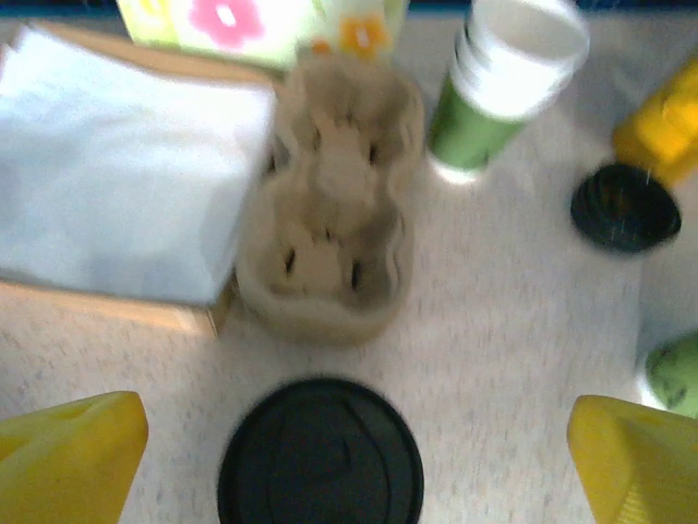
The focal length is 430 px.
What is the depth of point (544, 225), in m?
0.40
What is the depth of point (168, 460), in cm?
26.9
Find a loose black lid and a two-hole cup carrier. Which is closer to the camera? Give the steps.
Loose black lid: at (625, 207), depth ~ 39.3 cm
Two-hole cup carrier: at (327, 224), depth ~ 29.8 cm
Compare the depths: 29.8 < 39.3
Closer: two-hole cup carrier
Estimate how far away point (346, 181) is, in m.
0.28
